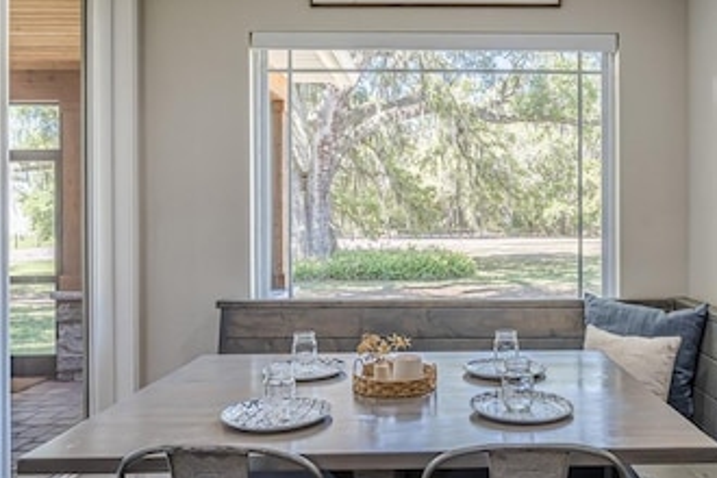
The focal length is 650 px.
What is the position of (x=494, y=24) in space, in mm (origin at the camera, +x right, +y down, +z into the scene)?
(666, -1039, 3076)

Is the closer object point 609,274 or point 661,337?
point 661,337

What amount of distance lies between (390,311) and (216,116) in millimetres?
1261

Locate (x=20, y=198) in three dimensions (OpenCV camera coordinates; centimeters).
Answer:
(-121, -15, 260)

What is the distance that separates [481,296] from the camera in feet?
10.6

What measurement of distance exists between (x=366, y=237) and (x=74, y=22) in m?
1.58

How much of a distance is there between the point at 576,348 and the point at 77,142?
93.4 inches

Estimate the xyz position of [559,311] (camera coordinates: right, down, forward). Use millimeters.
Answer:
(946, 340, 2963)

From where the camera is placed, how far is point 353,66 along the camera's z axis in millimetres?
3283

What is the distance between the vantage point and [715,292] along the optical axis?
8.77 feet

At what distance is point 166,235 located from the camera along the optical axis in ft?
10.9

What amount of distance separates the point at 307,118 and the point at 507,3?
1.14 metres

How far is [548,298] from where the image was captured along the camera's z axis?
309 centimetres

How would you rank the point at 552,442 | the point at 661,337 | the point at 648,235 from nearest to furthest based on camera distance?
the point at 552,442 → the point at 661,337 → the point at 648,235

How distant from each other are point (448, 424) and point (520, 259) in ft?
5.73

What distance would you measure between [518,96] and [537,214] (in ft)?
1.97

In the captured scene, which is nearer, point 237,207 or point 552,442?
point 552,442

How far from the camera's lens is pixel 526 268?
3258 mm

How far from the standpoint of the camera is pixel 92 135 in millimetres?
3056

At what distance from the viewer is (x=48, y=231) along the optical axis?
2.78 meters

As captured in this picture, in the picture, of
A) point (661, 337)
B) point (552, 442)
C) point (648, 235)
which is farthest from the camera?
point (648, 235)

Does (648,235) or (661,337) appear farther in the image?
(648,235)

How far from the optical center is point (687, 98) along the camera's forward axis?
298 centimetres
